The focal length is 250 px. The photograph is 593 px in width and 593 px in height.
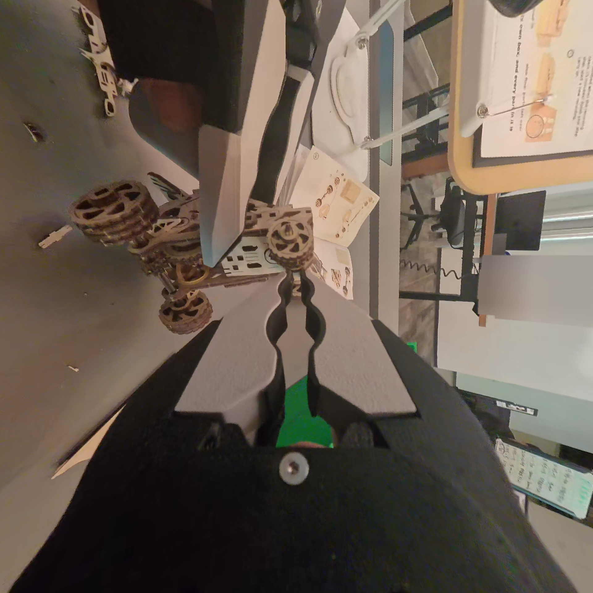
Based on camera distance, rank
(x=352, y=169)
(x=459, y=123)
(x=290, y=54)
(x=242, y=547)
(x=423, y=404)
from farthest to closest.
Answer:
(x=352, y=169) > (x=459, y=123) > (x=290, y=54) > (x=423, y=404) > (x=242, y=547)

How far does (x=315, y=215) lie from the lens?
1.014 ft

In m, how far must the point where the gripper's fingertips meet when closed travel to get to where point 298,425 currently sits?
0.162

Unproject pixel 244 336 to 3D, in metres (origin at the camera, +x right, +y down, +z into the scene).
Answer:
(-0.018, 0.014, 0.087)

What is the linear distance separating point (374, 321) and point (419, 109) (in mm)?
2200

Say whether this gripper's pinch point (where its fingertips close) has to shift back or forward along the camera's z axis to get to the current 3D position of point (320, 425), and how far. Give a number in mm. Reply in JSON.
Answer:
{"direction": "forward", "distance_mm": 80}

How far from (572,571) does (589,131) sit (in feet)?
23.920

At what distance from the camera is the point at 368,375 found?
73mm

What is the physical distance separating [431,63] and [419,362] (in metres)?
4.453

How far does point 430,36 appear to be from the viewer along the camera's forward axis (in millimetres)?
2747

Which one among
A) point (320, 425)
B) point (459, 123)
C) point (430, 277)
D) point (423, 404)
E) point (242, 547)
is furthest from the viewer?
point (430, 277)

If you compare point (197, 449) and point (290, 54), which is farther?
point (290, 54)

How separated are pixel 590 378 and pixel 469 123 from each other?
485.9 centimetres

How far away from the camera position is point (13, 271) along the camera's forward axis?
13.3 centimetres

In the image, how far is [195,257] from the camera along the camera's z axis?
135 mm

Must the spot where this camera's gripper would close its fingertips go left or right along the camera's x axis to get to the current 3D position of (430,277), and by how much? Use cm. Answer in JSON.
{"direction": "right", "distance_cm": 208.6}

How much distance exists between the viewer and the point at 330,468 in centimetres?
4.9

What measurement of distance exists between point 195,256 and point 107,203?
43 millimetres

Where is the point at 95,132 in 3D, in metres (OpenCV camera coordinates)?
(-0.125, -0.103, 0.155)

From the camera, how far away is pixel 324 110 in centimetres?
33.4

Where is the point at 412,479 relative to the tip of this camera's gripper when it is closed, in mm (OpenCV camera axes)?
(22, 50, -104)

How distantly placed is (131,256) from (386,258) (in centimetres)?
50.4

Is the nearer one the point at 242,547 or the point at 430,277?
the point at 242,547

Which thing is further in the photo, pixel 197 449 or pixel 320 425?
pixel 320 425

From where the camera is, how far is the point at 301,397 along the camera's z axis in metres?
0.292

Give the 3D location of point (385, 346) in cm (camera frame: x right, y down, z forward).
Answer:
(3.0, 1.7, 8.3)

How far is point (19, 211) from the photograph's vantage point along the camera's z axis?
133mm
